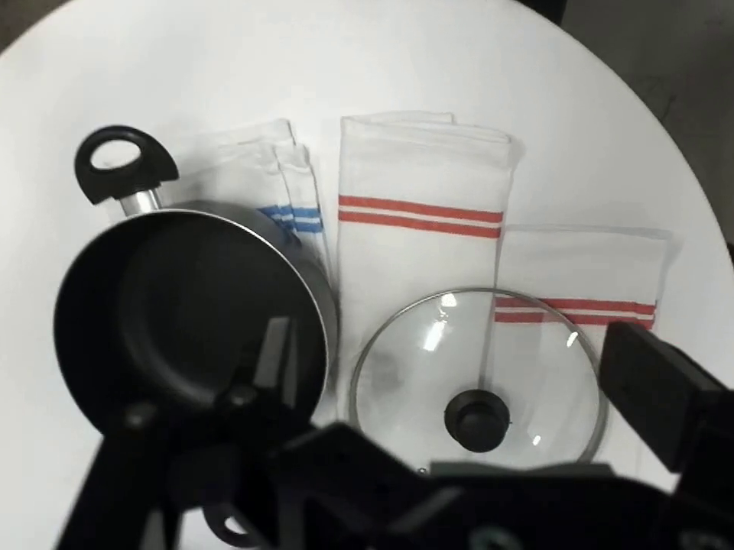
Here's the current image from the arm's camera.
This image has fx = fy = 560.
The span of the dark knob at (478, 413) from edge to edge is 5.8 cm.
